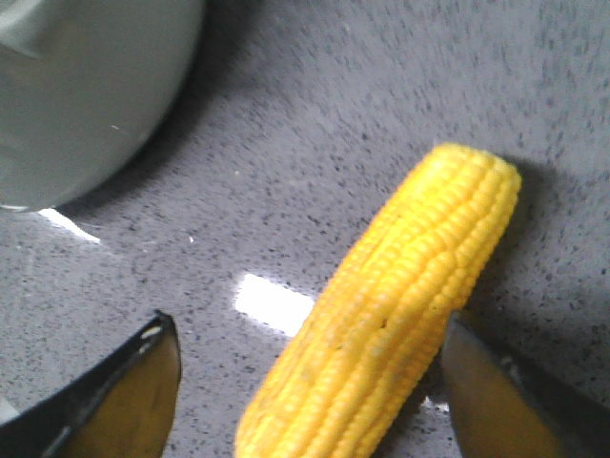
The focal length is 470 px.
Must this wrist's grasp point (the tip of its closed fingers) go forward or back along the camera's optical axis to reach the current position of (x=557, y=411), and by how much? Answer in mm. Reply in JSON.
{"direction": "back", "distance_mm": 43}

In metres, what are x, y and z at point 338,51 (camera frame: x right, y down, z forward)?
(0.016, -0.089, 0.249)

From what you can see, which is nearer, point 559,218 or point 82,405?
point 82,405

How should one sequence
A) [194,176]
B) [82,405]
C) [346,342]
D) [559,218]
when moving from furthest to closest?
[194,176] > [559,218] > [346,342] > [82,405]

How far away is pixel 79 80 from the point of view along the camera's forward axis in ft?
0.741

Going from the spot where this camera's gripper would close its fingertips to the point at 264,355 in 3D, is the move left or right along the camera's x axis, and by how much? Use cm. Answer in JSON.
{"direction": "left", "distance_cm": 2.3}

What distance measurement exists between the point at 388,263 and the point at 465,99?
0.094 m

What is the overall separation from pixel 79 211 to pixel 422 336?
245 mm

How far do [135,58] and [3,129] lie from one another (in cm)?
7.1

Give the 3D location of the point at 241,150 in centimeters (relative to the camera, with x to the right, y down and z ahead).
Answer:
(-3.8, -3.9, 26.3)

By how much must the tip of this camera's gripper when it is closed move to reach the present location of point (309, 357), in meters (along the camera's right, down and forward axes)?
(-0.001, 0.019, 0.054)

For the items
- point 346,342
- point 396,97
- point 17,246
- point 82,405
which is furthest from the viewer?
point 17,246

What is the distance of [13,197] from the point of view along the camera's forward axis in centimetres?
27.2

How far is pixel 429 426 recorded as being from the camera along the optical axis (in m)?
0.194

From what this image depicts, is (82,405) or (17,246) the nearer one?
(82,405)

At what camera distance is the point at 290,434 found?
165 mm

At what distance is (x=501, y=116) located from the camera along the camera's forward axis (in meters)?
0.206

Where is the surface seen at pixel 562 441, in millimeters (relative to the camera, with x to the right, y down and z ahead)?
(36, 31, 66)

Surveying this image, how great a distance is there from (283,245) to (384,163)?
65 mm

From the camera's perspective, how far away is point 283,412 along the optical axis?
0.553 ft

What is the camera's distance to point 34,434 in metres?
0.068

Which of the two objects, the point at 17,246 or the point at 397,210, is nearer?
the point at 397,210

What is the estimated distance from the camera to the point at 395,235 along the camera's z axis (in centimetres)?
17.2

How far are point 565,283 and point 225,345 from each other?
6.30 inches

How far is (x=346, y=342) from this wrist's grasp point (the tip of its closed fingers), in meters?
0.053

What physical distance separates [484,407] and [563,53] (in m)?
0.170

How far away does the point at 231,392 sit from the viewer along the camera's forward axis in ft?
0.773
